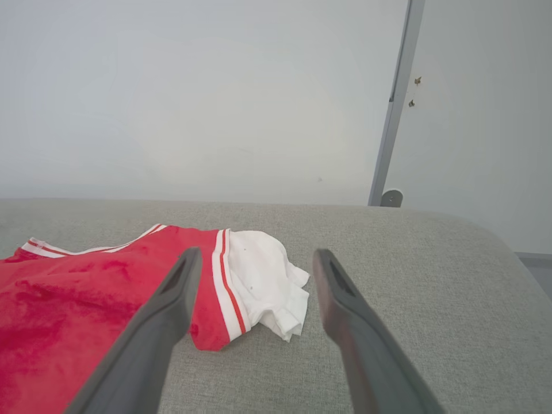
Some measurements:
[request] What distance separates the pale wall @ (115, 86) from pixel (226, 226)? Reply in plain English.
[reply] Going straight from the pale wall @ (115, 86) to pixel (226, 226) covers 345 mm.
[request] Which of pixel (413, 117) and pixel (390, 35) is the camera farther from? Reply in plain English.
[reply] Out of pixel (413, 117) and pixel (390, 35), the one further from the camera is pixel (413, 117).
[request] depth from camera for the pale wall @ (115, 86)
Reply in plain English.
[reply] The distance from the camera to the pale wall @ (115, 86) is 482 mm.
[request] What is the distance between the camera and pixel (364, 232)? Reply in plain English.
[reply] Pixel (364, 232) is at a depth of 362 mm.
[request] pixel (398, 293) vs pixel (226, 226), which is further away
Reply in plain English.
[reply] Seen from the camera, of pixel (398, 293) and pixel (226, 226) the further one is pixel (226, 226).
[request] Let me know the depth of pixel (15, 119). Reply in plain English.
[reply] Pixel (15, 119) has a depth from the camera of 515 mm.
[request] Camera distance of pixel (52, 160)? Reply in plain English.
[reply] From where the picture was taken, pixel (52, 160) is about 565 mm away.
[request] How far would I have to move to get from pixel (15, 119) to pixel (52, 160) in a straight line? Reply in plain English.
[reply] The segment joining pixel (15, 119) and pixel (52, 160) has a length of 99 mm.
